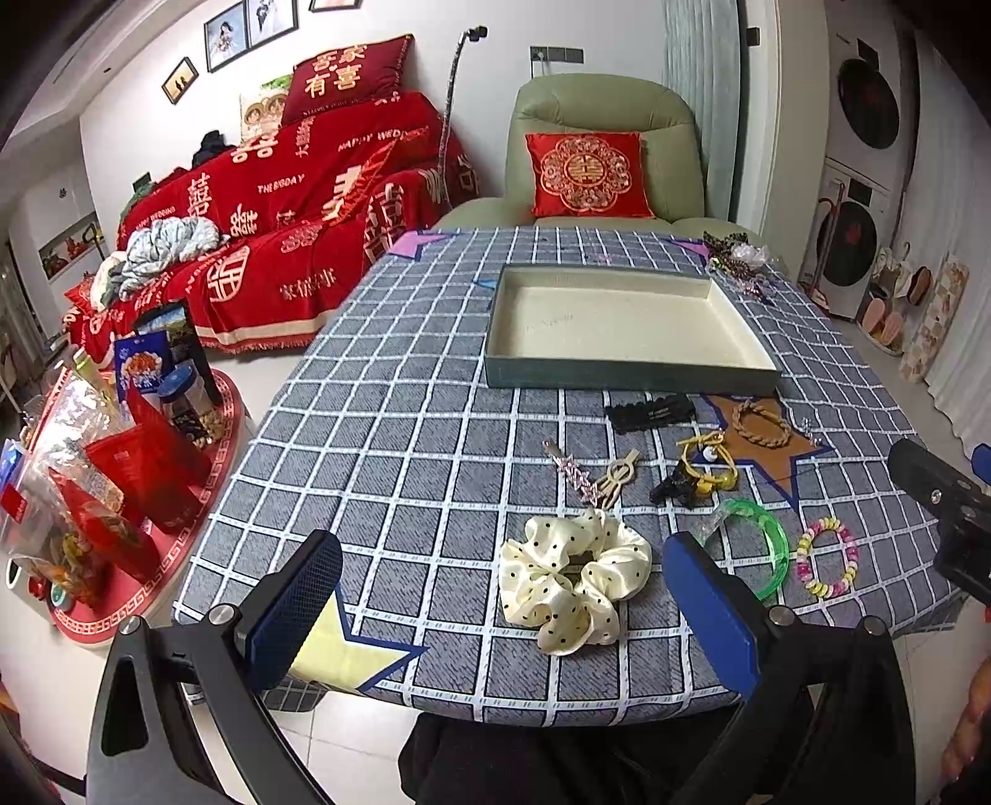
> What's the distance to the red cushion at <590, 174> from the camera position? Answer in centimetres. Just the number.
105.9
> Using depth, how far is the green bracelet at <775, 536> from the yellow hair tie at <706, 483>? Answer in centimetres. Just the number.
7.0
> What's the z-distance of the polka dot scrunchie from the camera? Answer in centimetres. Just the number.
18.6
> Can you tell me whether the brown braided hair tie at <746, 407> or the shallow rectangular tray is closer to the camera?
brown braided hair tie
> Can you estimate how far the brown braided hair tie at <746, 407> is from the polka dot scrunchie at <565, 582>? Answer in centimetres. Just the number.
24.5
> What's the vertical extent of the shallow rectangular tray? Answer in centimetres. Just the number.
3.4
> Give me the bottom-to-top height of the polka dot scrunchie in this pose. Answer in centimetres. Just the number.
5.3
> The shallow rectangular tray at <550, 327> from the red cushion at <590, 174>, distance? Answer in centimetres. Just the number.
100.8
